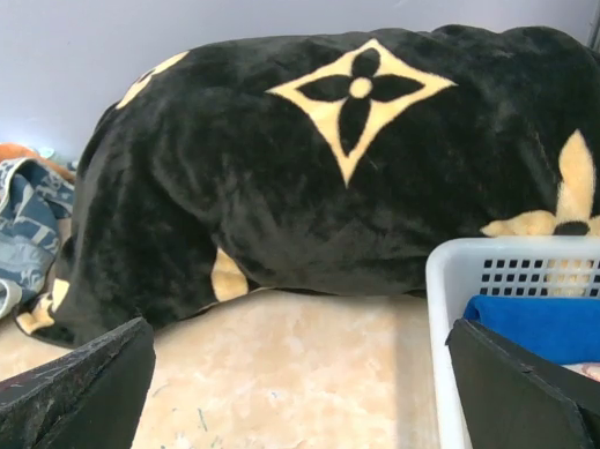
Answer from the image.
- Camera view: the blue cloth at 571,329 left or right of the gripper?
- right
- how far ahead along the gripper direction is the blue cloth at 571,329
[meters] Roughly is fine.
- 0.13 m
